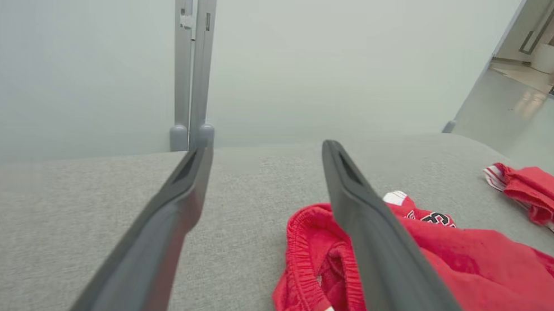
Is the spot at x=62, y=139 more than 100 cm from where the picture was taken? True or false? false
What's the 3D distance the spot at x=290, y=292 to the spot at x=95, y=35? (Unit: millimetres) roughly 542 mm
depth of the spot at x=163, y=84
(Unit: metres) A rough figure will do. roughly 0.57 m
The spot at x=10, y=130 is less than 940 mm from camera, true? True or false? true
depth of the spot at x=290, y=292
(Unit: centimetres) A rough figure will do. roughly 22 cm
